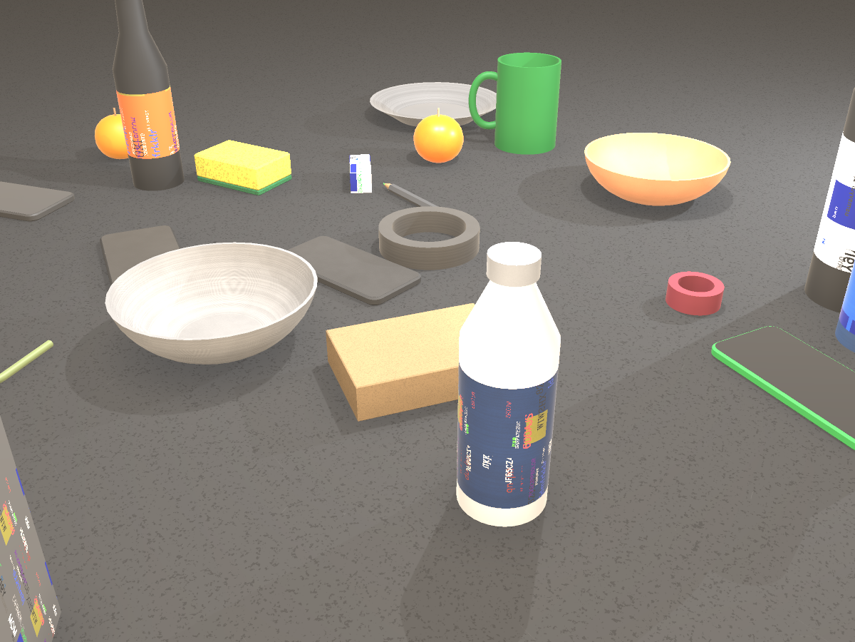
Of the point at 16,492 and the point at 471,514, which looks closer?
the point at 16,492

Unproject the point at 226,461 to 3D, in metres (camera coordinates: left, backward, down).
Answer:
(0.138, -0.593, 0.096)

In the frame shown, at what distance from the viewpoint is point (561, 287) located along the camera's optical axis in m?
0.813

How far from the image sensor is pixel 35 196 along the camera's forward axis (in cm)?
98.9

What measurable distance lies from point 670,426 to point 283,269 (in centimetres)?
35.7

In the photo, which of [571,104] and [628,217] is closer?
[628,217]

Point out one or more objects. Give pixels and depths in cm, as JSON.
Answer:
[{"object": "bottle", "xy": [506, 392], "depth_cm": 48.7}]

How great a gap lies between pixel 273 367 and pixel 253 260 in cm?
13.0

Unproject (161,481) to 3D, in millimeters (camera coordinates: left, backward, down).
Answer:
(178, -575, 107)

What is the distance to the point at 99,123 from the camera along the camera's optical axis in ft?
3.593

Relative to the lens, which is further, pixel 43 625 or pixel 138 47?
pixel 138 47

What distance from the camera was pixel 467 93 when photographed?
1328 mm

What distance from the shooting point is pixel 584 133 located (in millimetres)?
1208

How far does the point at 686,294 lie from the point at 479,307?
1.110 ft

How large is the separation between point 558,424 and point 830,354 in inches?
10.00

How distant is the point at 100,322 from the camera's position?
0.758 meters

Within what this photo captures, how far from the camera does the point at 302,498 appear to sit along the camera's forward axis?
1.837ft

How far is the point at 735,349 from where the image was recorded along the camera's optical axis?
0.701 m
